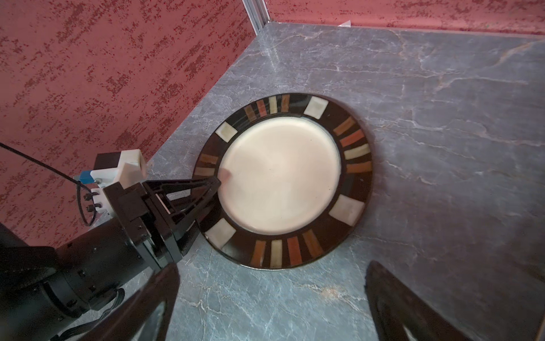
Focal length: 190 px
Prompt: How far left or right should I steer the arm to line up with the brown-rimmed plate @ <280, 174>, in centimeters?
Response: Approximately 1.2 centimeters right.

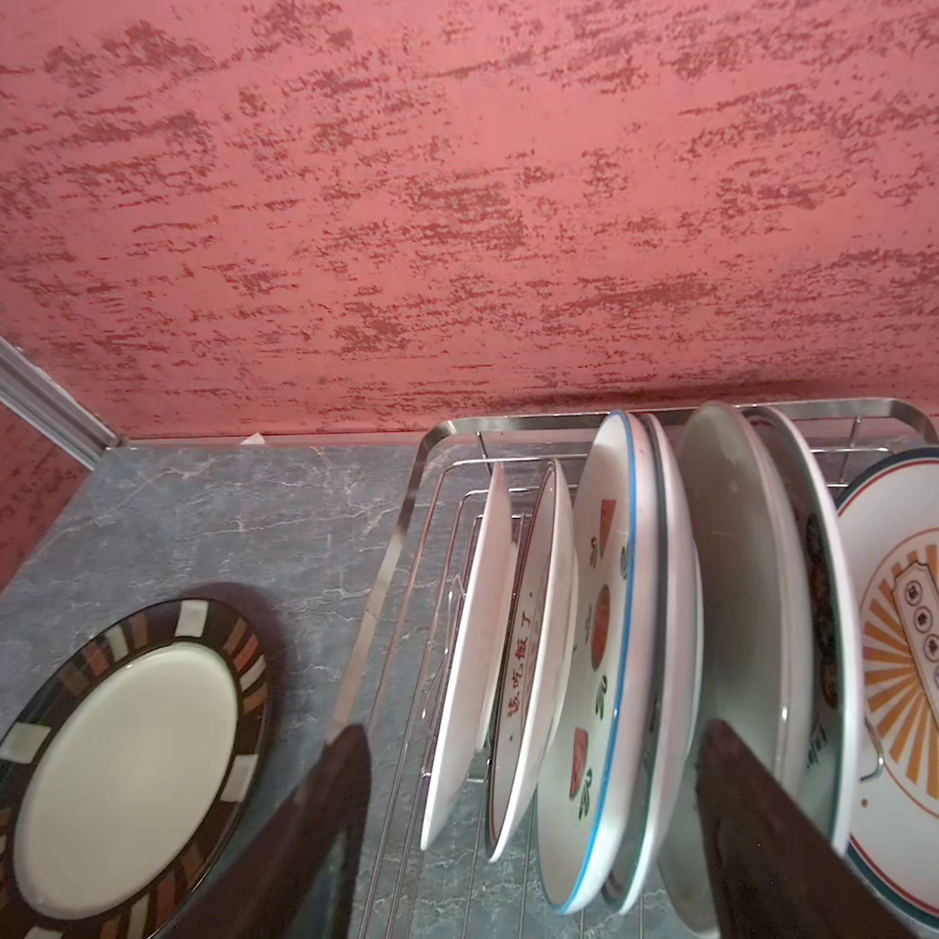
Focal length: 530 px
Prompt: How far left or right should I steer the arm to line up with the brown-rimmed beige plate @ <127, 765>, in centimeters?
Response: Approximately 28.1 centimeters left.

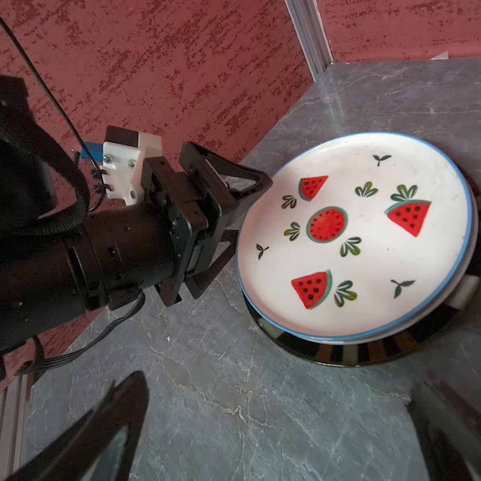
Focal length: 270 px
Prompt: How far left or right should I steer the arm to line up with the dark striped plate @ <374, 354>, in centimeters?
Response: Approximately 6.7 centimeters right.

